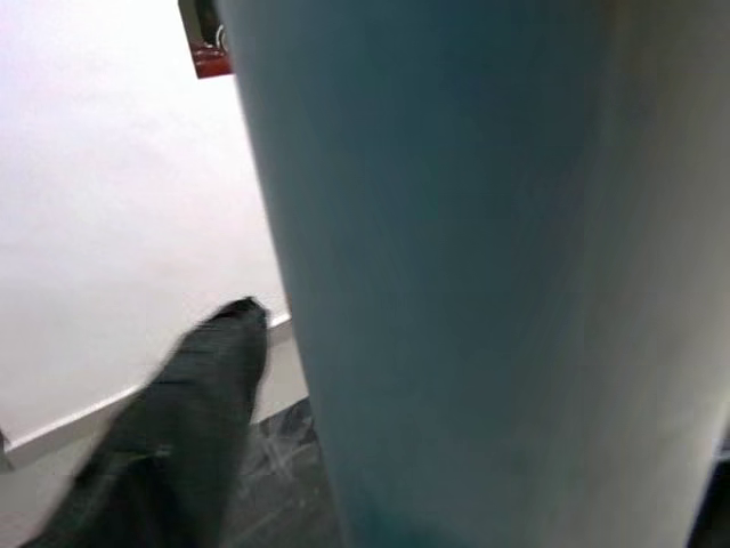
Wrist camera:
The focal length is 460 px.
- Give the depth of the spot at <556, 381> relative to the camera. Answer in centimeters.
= 5.0
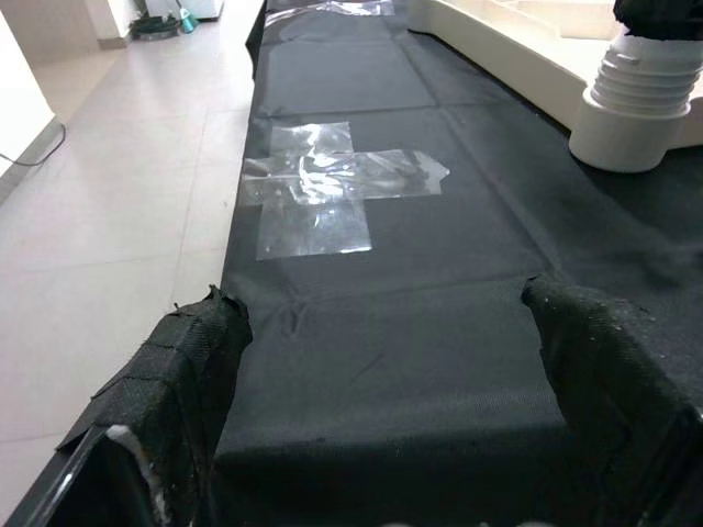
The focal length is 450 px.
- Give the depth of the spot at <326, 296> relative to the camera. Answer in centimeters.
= 20.1
